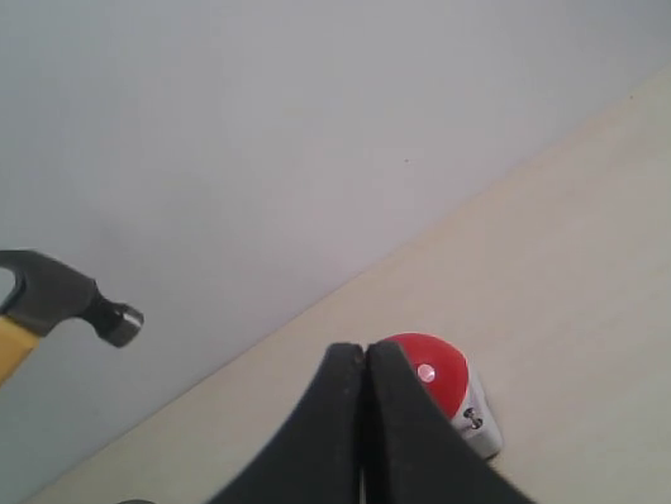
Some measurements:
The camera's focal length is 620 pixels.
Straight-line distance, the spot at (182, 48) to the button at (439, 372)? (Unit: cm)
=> 34.5 centimeters
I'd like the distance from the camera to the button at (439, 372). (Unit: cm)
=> Estimated at 37.9 centimeters.
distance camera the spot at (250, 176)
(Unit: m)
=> The depth is 0.591 meters.
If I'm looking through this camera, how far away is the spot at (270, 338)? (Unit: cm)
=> 68.1 centimeters from the camera.
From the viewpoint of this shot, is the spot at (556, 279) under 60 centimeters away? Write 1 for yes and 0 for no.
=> 1
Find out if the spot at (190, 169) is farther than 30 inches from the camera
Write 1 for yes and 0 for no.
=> 0
